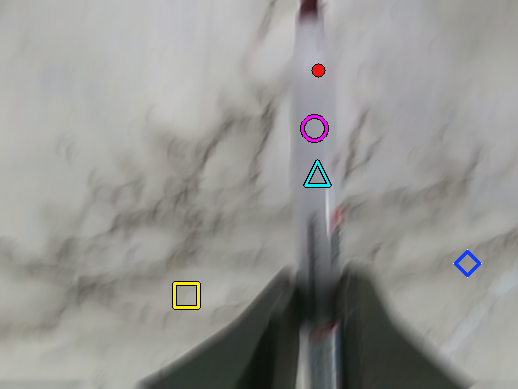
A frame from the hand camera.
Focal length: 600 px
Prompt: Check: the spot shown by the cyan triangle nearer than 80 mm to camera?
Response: No

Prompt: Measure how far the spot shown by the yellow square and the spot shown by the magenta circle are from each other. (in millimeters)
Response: It comes to 98 mm.

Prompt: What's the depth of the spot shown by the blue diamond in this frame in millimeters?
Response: I'd say 170 mm.

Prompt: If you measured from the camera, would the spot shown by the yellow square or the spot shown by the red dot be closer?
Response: The spot shown by the red dot is closer.

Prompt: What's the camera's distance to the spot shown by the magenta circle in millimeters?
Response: Maybe 105 mm.

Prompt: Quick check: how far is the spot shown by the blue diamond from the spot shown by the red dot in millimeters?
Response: Approximately 96 mm.

